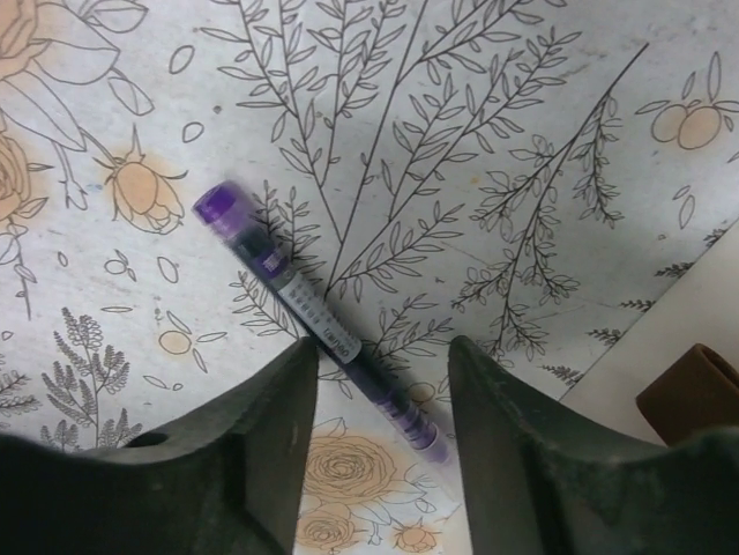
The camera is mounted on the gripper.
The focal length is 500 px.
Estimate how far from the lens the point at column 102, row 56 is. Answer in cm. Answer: ~10.7cm
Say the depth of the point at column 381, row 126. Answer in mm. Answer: ~115mm
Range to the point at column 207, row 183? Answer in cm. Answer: ~12.2cm
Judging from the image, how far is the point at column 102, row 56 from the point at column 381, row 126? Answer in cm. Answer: ~6.1cm
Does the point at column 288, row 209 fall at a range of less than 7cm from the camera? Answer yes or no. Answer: No
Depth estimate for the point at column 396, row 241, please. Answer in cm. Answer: ~13.1cm
